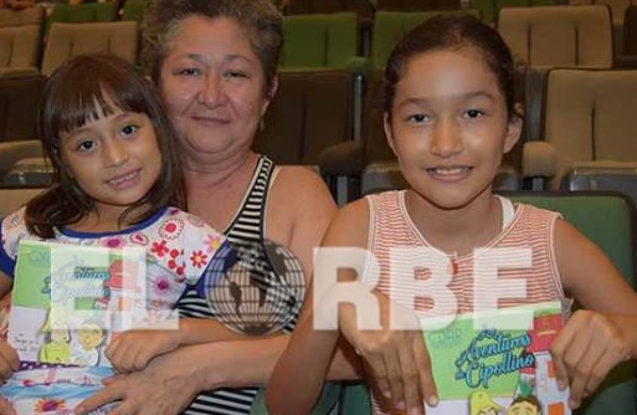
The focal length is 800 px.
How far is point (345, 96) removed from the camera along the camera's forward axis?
3276mm

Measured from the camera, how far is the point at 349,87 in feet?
10.8

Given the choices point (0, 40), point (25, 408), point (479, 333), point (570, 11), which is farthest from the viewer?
point (0, 40)

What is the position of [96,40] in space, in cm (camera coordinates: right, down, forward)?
(-144, -108, 516)

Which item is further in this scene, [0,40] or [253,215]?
[0,40]

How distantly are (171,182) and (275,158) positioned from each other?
181cm

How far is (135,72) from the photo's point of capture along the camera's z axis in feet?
4.81

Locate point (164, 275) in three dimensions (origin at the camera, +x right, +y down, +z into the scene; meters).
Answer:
(-0.27, 0.12, 1.40)

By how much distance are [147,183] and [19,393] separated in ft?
1.37

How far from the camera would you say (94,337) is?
1276mm

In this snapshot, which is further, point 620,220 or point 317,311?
point 620,220

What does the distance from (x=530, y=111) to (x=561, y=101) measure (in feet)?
0.66

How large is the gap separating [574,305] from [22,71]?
12.2 feet

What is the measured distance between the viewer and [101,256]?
1.29 m

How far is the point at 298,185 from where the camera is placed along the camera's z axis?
1532 mm

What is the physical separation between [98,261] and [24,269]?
0.40 ft

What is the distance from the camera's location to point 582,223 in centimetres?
152

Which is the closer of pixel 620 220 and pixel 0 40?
pixel 620 220

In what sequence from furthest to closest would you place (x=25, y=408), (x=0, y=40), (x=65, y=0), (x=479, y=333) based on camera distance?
(x=65, y=0) → (x=0, y=40) → (x=25, y=408) → (x=479, y=333)

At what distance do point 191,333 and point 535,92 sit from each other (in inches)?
94.7

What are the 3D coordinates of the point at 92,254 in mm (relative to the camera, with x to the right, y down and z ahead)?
(-368, 76, 1281)

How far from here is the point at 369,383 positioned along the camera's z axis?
1407 mm

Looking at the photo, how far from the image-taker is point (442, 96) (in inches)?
49.9
